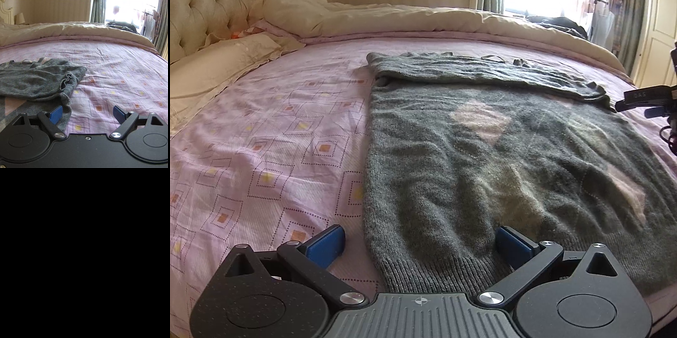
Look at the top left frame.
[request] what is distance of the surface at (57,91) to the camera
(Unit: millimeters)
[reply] 172 millimeters
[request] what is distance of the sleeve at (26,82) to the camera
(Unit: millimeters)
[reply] 199 millimeters
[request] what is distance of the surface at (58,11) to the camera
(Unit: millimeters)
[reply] 1608 millimeters
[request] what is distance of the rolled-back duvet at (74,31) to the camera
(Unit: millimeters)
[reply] 590 millimeters
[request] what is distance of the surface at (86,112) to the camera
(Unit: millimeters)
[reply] 163 millimeters
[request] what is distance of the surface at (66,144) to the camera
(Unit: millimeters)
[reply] 48 millimeters
